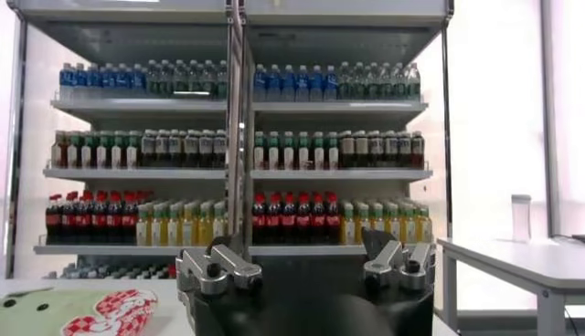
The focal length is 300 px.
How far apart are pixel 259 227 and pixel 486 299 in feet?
5.74

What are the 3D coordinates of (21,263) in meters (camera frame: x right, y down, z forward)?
(-1.819, 0.609, 1.996)

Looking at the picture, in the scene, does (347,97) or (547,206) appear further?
(547,206)

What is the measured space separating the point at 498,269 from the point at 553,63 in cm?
194.0

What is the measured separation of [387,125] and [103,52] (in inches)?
65.87

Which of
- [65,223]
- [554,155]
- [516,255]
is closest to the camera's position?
[516,255]

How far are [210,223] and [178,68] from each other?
0.79m

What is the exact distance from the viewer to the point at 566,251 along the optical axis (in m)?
1.02

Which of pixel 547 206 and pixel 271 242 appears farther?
pixel 547 206

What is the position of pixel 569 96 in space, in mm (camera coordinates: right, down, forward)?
(1823, -502, 2010)

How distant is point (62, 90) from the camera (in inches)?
58.54

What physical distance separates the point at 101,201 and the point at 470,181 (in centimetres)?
218.9

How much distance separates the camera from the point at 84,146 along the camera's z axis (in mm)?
1441

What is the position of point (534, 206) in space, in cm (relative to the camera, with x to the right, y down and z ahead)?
(162.7, 24.1, 205.2)

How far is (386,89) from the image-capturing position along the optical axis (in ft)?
5.00

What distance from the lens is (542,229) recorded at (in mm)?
2051

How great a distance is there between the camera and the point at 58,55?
81.08 inches

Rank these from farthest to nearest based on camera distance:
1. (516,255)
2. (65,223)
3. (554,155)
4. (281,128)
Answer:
(554,155)
(281,128)
(65,223)
(516,255)

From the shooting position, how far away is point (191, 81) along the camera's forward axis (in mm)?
1496

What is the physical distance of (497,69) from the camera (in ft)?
6.82

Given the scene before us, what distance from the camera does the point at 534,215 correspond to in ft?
6.73

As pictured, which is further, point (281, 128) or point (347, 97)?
point (281, 128)

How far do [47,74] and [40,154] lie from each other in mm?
551
